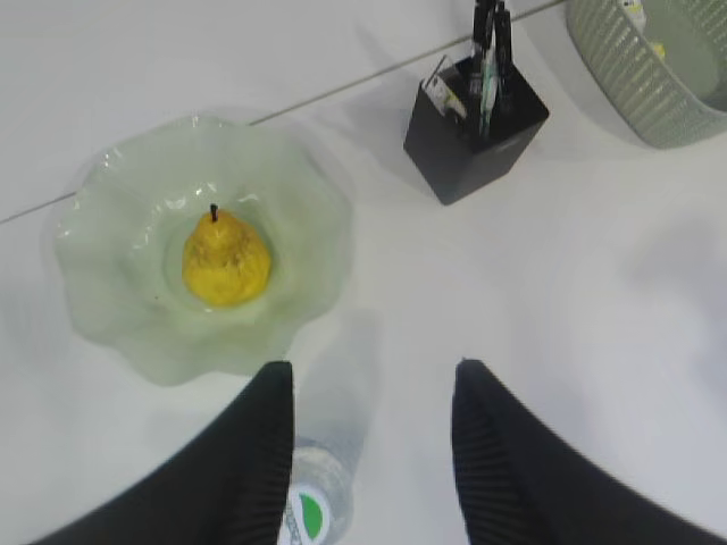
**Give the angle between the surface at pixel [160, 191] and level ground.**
43 degrees.

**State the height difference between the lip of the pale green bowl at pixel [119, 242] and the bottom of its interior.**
4.5 centimeters.

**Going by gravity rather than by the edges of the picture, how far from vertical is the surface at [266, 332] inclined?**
85 degrees.

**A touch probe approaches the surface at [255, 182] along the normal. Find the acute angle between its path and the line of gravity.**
47 degrees.

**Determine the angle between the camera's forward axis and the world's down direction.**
15 degrees.

